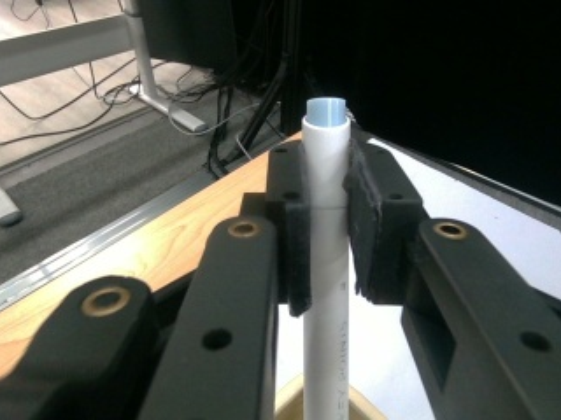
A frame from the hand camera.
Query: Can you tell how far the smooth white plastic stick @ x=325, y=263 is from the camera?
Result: 4.2 inches.
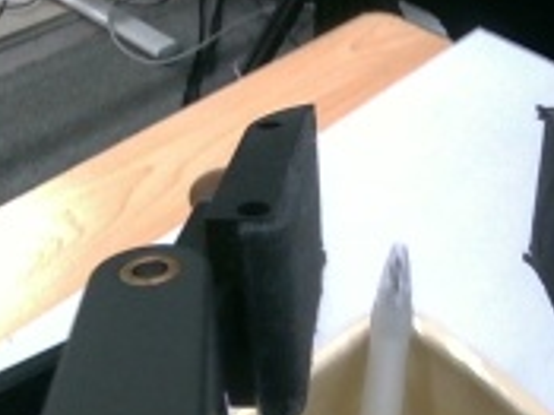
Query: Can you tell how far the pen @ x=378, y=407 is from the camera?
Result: 7.3 inches.
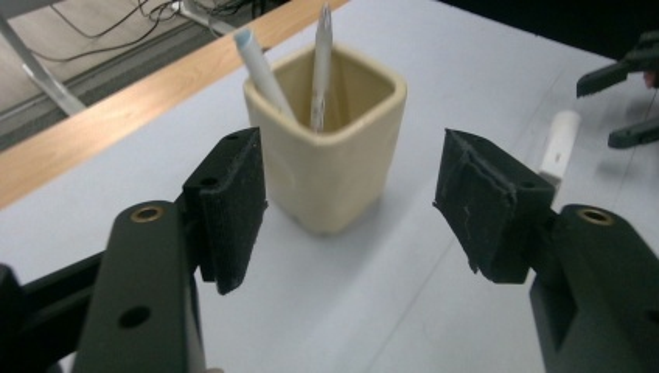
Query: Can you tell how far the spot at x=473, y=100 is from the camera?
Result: 14.4 inches.
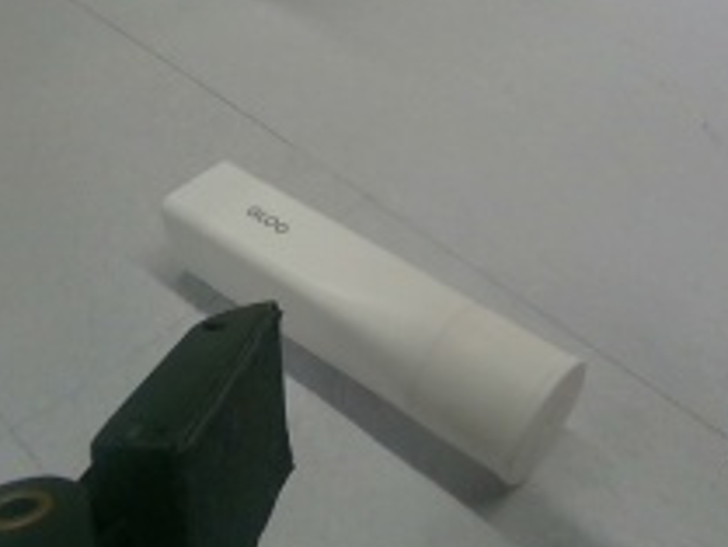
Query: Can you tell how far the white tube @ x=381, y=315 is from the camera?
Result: 5.3 inches.
